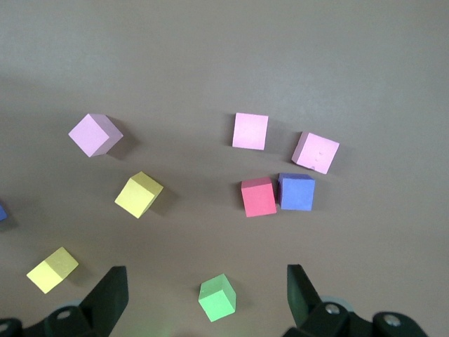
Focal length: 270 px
> Is the yellow block seen at (141, 191) within 97 centimeters of the gripper's fingertips, taking the shortest straight path?
Yes.
> Toward which side of the frame must the pink cube seen at (257, 193) be moved to get to the yellow block seen at (141, 191)? Say left or right.
left
> Hey, the place where the pink cube seen at (257, 193) is: how would the pink block seen at (316, 151) have to move to get there, in the camera's left/right, up/down and forward/back? Give it in cm.
left by 10.4, down by 7.9, forward by 2.3
